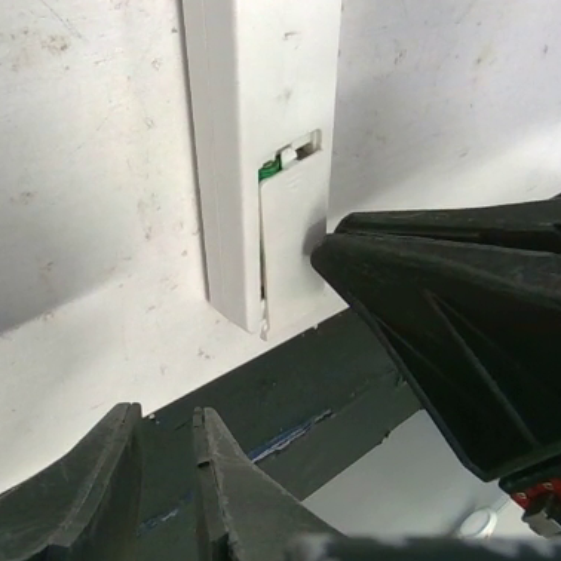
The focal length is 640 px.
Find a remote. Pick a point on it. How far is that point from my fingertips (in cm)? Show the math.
Where the fingertips would meet: pixel (167, 416), depth ≈ 14.9 cm
Remote: pixel (261, 112), depth ≈ 15.6 cm
Forward = object depth - fingertip depth = 15.6 - 14.9 = 0.7 cm
Right of the fingertips ≈ 2.3 cm
Down from the fingertips ≈ -7.3 cm
Straight-line distance = sqrt(forward^2 + right^2 + down^2) = sqrt(0.7^2 + 2.3^2 + (-7.3)^2) = 7.7 cm
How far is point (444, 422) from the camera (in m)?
0.18
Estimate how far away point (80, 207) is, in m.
0.16
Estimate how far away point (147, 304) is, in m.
0.20
